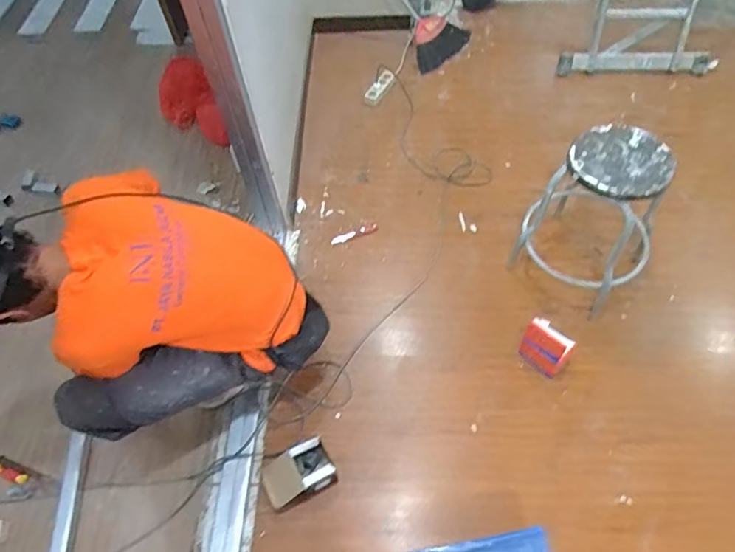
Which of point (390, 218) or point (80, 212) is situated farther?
point (390, 218)

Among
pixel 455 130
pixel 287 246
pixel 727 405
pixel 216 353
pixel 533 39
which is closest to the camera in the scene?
pixel 216 353

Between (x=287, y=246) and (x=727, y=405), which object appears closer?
(x=727, y=405)

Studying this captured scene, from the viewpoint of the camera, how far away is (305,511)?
142.2 cm

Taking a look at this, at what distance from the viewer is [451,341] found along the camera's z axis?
1656 millimetres

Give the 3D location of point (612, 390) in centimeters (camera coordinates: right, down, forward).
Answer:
(70.6, 33.0, 153.7)

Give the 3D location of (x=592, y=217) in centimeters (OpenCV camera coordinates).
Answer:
(75.2, -19.6, 178.3)

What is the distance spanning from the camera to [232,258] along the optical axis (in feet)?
3.831

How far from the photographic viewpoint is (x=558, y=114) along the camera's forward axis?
213.3 cm

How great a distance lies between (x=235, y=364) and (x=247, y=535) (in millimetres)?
453

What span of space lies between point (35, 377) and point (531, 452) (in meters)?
1.472

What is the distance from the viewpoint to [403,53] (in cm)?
245.2

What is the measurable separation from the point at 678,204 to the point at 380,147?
43.48 inches

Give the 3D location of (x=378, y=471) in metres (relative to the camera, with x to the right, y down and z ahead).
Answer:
(0.032, 0.542, 1.483)

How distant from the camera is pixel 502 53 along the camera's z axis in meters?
2.441

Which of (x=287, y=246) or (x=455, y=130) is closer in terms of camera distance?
(x=287, y=246)

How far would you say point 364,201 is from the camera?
6.570 ft

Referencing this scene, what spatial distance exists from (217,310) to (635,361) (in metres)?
1.212

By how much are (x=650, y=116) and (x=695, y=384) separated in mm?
1136

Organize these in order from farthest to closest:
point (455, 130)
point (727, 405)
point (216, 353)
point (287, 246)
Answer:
point (455, 130) > point (287, 246) > point (727, 405) > point (216, 353)

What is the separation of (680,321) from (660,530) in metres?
0.631

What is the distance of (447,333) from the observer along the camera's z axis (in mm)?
1672

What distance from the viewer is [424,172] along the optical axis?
206.4 cm
